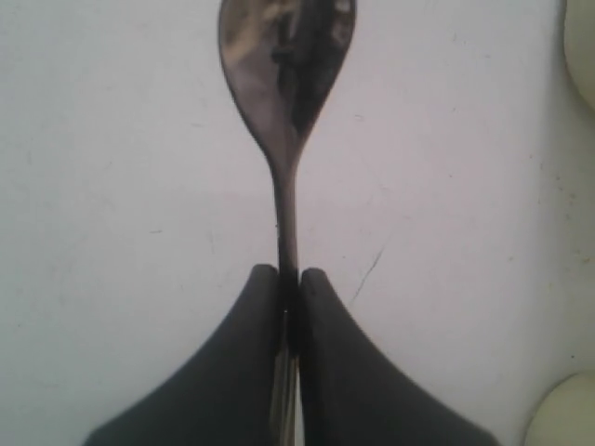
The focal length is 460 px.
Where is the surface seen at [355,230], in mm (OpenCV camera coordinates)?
(26, 12, 202)

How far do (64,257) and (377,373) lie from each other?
13.4cm

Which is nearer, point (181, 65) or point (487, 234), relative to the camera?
point (181, 65)

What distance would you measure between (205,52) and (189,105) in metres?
0.023

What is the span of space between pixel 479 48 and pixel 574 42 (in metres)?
0.048

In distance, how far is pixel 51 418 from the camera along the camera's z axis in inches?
6.37

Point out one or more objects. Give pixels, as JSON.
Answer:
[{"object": "polished steel spoon", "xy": [286, 83]}]

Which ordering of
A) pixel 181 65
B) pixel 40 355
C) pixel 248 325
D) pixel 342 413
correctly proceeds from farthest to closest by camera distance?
1. pixel 181 65
2. pixel 40 355
3. pixel 248 325
4. pixel 342 413

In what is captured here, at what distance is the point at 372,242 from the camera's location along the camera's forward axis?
0.204 metres

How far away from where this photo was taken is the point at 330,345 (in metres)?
0.085

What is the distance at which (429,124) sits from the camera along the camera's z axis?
217 mm

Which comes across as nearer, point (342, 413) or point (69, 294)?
point (342, 413)

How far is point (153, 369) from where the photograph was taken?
6.80 inches

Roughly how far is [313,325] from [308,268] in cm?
10.0

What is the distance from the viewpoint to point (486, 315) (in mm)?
218

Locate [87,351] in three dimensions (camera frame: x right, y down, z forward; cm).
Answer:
(-7.5, 5.4, 16.6)

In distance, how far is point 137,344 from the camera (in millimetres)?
171

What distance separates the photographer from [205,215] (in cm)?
18.3
